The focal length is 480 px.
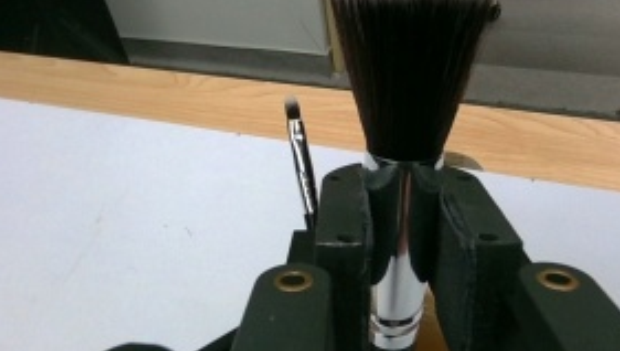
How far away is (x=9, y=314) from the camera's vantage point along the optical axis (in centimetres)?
26.3

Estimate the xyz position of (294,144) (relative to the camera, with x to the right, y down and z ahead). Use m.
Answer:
(-0.004, -0.009, 0.145)

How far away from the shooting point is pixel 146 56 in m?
1.715

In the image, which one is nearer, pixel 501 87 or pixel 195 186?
pixel 195 186

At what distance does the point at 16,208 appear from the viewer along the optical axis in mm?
326

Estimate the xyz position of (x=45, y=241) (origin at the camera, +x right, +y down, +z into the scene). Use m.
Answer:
(-0.156, 0.039, 0.299)

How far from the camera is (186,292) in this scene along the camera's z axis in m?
0.256

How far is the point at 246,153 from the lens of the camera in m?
0.335

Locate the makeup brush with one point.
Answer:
(407, 78)

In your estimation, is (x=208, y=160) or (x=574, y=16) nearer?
(x=208, y=160)

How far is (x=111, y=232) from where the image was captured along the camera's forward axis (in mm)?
296

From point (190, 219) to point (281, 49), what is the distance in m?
1.326

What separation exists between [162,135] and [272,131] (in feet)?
0.266

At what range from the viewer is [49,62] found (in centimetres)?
52.0

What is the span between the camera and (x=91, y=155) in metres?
0.358

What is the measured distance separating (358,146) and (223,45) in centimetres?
137.2

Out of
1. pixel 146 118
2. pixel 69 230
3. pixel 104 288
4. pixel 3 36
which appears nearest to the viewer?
pixel 104 288

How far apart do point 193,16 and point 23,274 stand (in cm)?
142.8
